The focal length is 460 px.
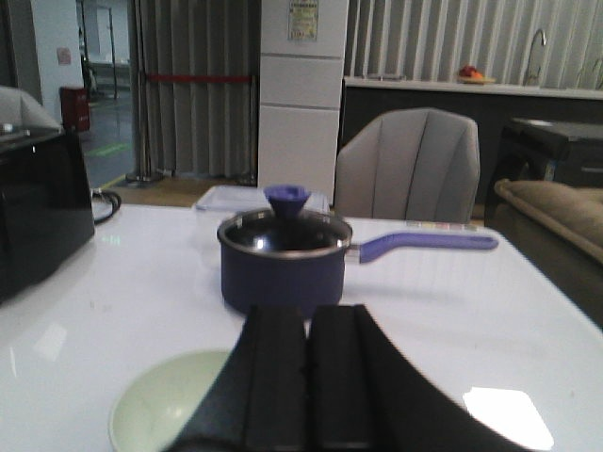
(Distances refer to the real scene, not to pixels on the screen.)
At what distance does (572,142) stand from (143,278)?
1.638 meters

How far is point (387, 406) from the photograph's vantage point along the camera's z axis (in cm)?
7.6

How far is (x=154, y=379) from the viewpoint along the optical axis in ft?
1.250

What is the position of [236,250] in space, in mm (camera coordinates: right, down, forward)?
(-72, 42, 537)

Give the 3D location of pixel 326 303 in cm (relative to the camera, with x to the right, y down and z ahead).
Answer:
(3.4, 10.8, 56.6)

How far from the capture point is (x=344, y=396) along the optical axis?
0.274 feet

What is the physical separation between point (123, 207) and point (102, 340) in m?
0.468

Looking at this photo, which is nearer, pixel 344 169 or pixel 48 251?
pixel 48 251

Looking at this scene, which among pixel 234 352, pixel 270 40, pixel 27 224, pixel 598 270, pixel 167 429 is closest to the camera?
pixel 234 352

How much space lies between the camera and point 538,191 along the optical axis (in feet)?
5.030

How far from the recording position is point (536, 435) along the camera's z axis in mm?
403

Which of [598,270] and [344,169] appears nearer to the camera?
[598,270]

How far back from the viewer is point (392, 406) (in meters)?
0.076

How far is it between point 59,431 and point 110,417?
9.2 centimetres

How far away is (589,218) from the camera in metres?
1.261

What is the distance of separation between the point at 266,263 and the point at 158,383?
0.592 feet

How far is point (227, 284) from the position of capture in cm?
57.3

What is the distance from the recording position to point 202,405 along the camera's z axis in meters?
0.078

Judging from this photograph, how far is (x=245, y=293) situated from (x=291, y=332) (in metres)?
0.460

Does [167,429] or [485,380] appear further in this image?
[485,380]

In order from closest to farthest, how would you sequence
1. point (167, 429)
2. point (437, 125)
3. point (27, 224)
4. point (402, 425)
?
point (402, 425) < point (167, 429) < point (27, 224) < point (437, 125)

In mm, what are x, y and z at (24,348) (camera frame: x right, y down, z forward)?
(-281, 137, 479)

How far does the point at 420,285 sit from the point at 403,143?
1.013 meters
